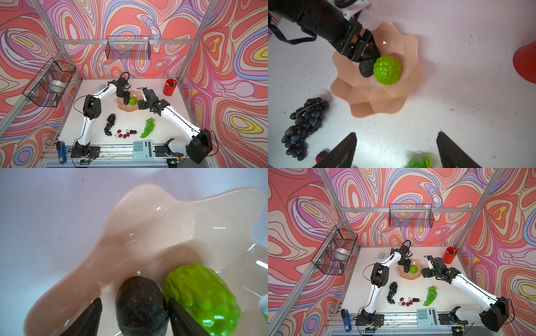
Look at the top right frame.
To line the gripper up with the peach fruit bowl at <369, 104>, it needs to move seven centimetres to the left.
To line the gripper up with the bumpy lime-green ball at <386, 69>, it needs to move two centimetres to the left.
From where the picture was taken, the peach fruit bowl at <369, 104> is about twenty-five centimetres away.
